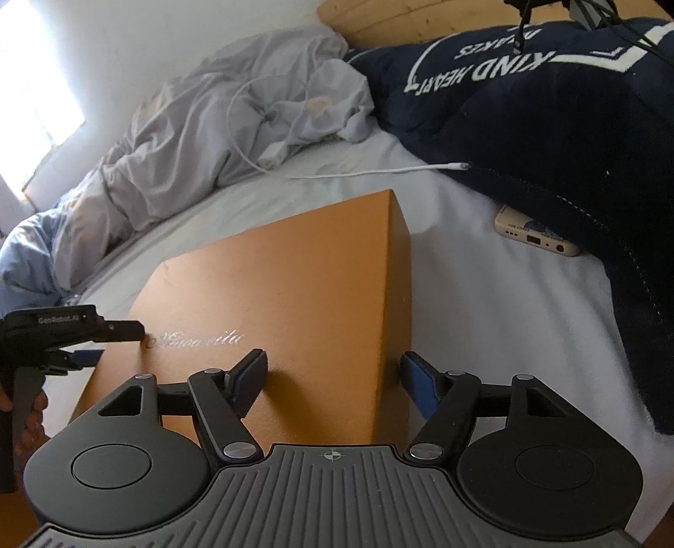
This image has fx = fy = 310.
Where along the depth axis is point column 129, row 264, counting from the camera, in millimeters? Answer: About 575 millimeters
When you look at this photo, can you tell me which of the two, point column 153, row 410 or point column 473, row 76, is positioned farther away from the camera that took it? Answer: Point column 473, row 76
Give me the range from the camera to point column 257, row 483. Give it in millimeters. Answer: About 47 millimeters
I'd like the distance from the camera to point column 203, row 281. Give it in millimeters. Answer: About 210 millimeters
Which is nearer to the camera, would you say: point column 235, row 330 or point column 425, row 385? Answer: Point column 425, row 385
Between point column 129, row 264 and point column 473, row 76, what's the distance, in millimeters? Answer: About 684 millimeters
